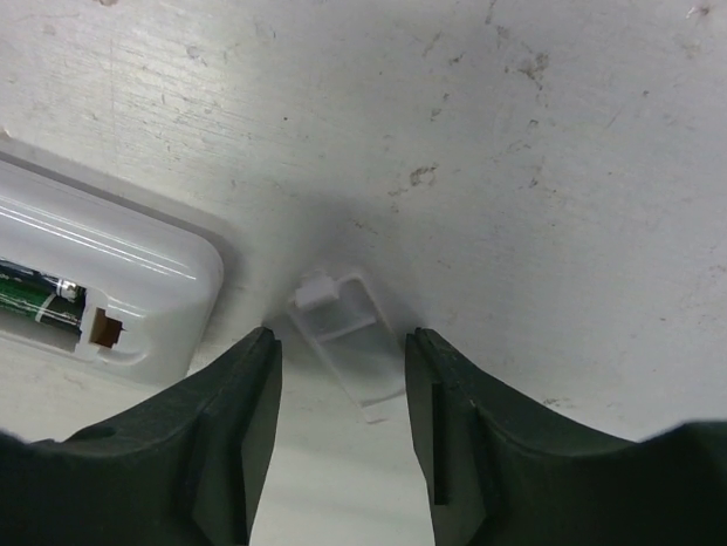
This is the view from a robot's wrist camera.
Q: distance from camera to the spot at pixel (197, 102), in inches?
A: 4.4 inches.
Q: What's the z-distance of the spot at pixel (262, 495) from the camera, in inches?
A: Estimated at 7.5 inches.
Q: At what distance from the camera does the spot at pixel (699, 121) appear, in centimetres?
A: Estimated at 11.7 centimetres.
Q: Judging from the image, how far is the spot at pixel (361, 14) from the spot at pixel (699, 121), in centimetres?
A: Just about 8.0 centimetres.
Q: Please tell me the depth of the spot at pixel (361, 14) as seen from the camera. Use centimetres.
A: Depth: 10.4 centimetres.
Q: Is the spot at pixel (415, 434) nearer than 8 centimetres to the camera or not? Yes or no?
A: no
